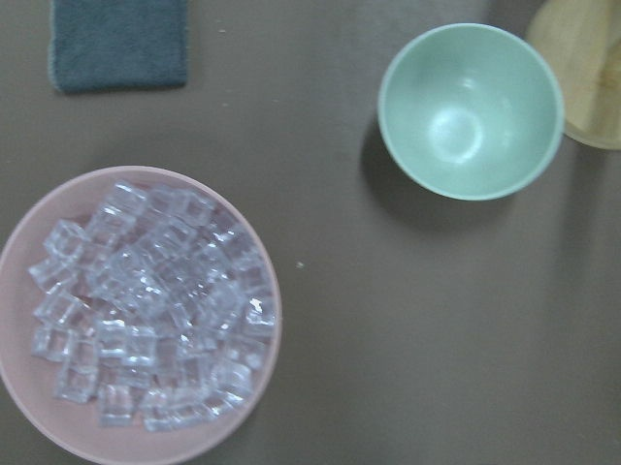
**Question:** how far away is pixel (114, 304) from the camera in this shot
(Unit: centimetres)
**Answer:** Close to 35.4 cm.

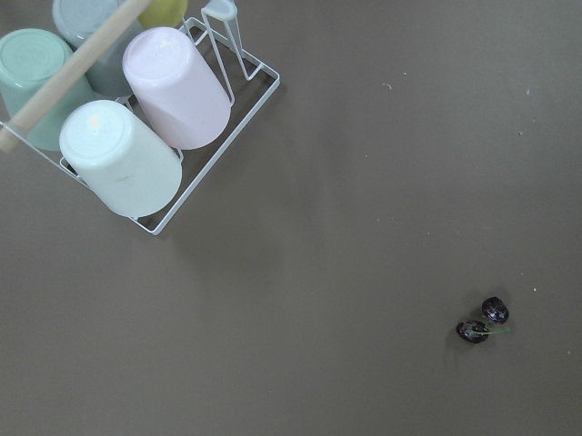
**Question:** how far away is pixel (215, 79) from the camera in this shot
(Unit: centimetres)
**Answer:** Close to 36.6 cm.

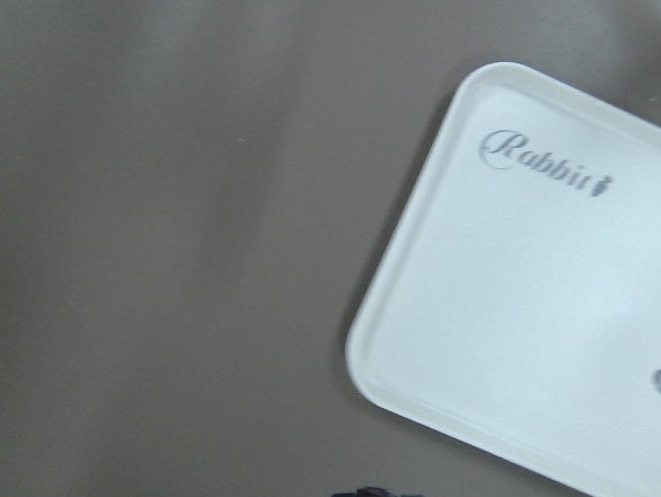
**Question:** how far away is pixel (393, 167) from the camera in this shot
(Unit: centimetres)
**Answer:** Close to 32.1 cm.

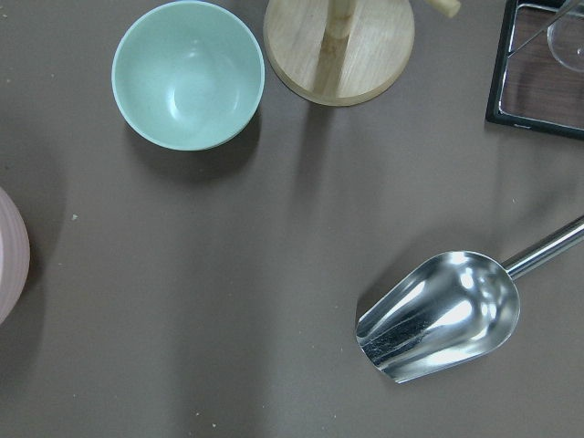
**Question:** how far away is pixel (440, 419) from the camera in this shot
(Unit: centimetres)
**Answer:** Close to 40.5 cm.

